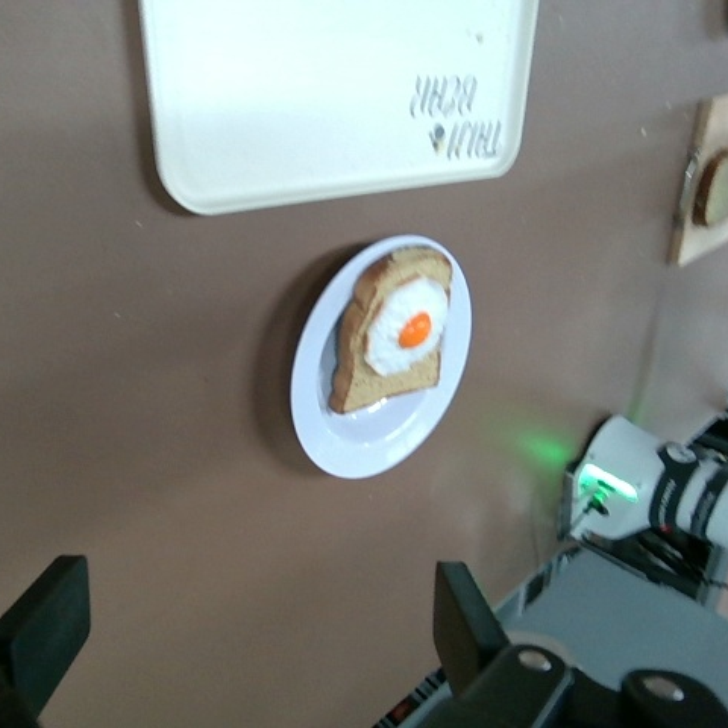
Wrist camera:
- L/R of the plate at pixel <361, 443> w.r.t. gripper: right
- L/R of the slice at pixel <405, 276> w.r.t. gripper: right
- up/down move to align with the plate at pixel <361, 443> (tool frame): down: 3.8 centimeters
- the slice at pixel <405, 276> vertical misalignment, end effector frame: up: 11.0 centimeters
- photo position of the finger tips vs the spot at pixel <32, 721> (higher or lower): higher
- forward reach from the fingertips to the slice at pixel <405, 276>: 31.5 centimeters
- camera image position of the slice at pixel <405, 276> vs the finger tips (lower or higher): higher
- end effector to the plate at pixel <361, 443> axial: 37.4 centimeters
